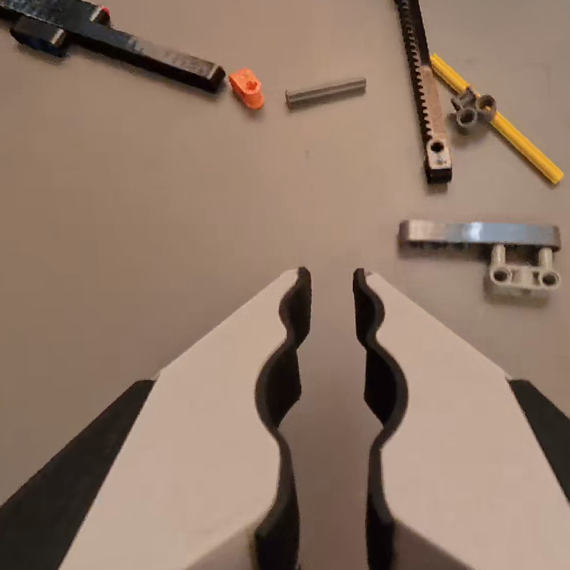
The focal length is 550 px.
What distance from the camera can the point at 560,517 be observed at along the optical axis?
0.07m

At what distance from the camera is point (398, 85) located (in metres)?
0.22

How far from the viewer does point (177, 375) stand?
0.317 feet

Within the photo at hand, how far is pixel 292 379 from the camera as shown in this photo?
0.11 metres

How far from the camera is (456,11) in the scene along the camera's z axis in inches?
9.09

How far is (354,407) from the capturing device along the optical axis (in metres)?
0.17

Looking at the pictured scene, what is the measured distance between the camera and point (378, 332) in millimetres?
105

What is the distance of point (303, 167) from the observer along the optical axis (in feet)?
0.68
